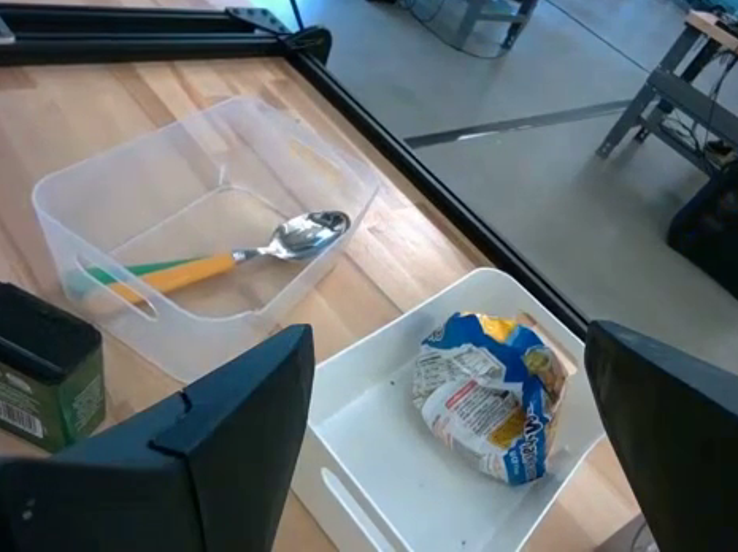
Please work out how wide the food packet is. Round it. -> Probably around 9 cm.
Need depth of the white bin at pixel column 188, row 194 from the camera. Round it. -> It's about 42 cm away.
what is distance of the white tray at pixel column 392, row 495 to the camera
Round it. -> 32 cm from the camera.
Please tell me the depth of the food packet as seen from the camera. Round it. -> It's about 31 cm away.
